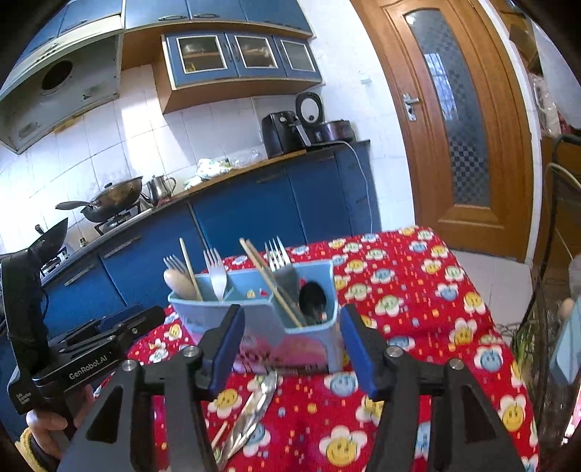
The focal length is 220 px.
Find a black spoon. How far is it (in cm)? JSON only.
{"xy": [312, 297], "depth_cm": 23.2}
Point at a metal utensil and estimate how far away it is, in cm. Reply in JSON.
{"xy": [253, 410], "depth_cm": 18.0}
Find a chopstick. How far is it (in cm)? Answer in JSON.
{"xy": [219, 433], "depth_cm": 16.1}
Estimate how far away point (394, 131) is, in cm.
117.4
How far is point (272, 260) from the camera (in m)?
0.24
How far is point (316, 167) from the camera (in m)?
1.09
